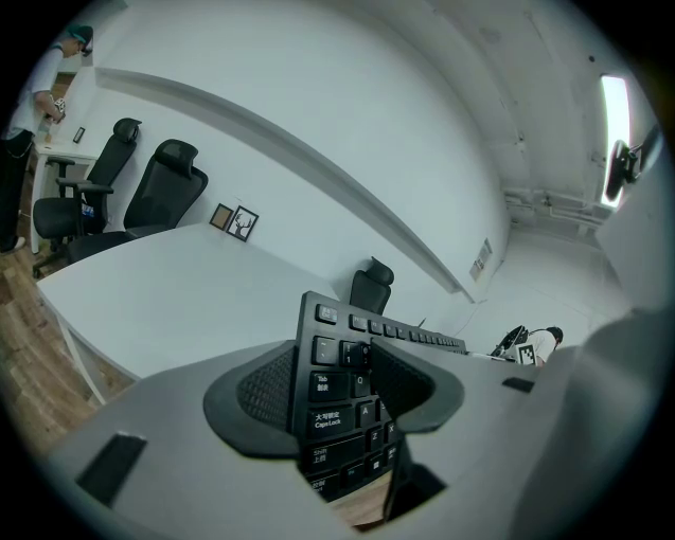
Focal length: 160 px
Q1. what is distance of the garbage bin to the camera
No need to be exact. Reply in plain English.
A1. No garbage bin in view, so I can't say.

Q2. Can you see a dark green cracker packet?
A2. no

